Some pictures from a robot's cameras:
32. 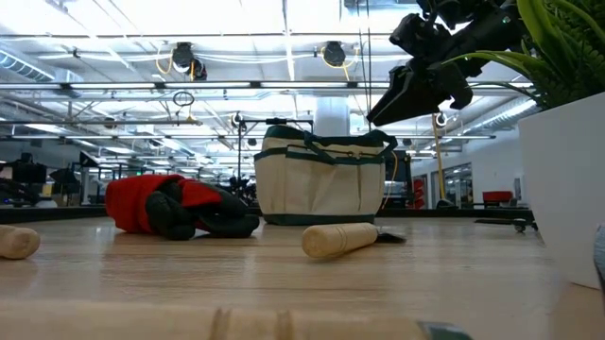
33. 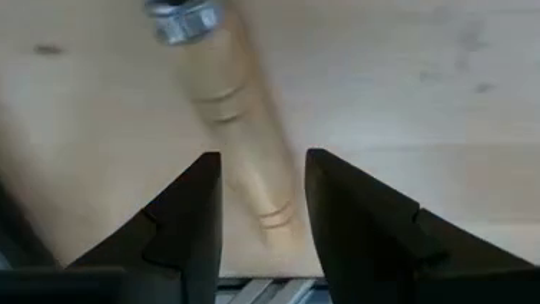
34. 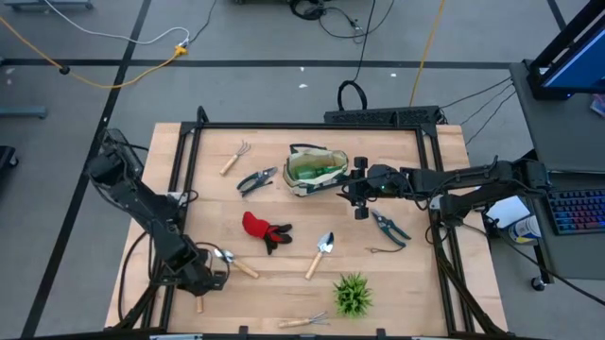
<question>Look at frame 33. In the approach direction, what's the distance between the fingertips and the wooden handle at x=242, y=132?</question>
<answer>0.6 inches</answer>
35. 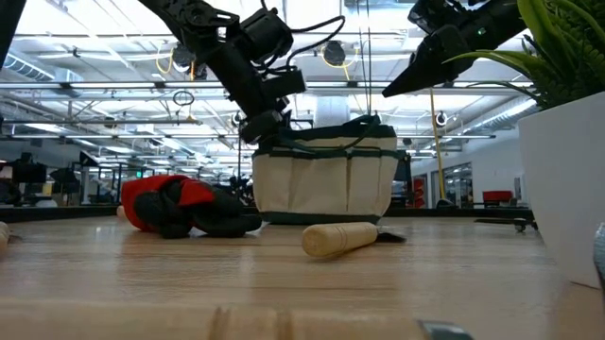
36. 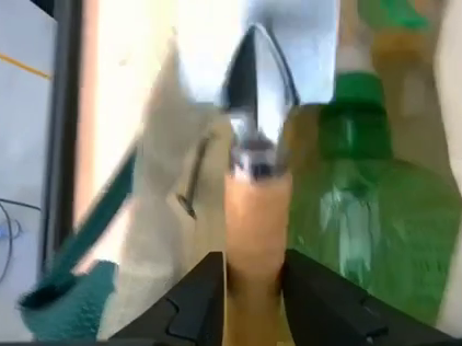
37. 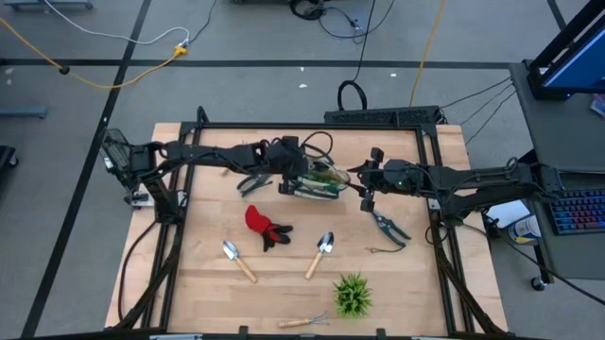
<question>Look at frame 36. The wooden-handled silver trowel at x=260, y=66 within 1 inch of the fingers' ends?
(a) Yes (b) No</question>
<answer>b</answer>
